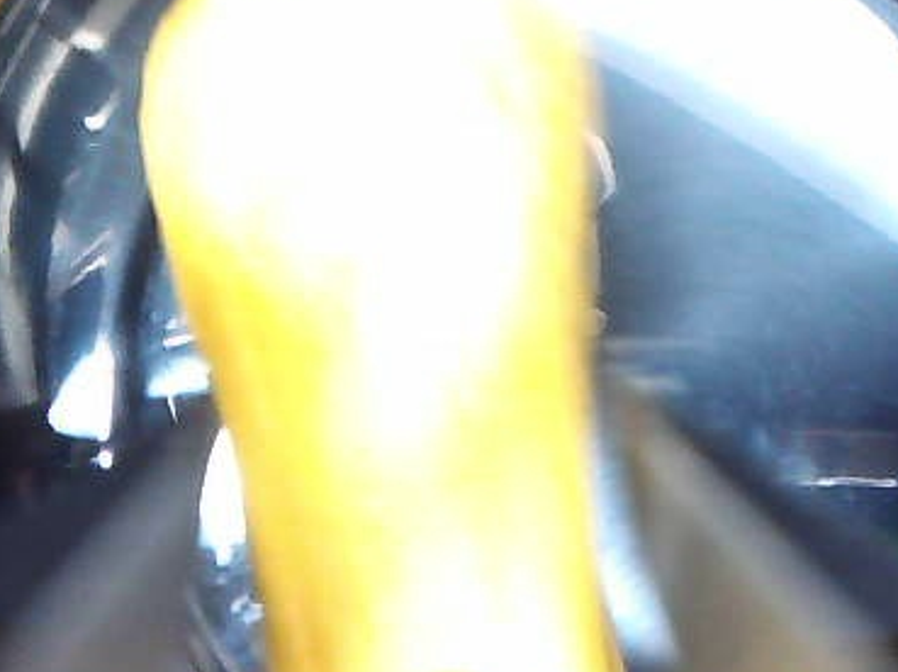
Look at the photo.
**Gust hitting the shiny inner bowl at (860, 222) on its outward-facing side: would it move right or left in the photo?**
left

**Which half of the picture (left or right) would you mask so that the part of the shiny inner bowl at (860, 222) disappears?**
right

